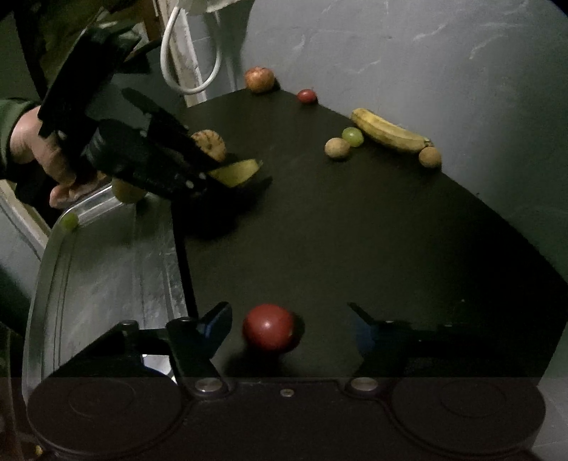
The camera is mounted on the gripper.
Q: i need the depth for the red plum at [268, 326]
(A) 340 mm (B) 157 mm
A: B
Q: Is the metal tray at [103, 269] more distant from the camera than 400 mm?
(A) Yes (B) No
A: B
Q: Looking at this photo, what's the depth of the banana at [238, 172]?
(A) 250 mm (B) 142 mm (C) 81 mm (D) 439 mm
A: A
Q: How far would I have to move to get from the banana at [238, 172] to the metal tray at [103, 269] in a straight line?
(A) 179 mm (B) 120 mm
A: A
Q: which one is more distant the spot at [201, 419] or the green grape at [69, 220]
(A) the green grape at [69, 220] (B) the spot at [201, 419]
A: A
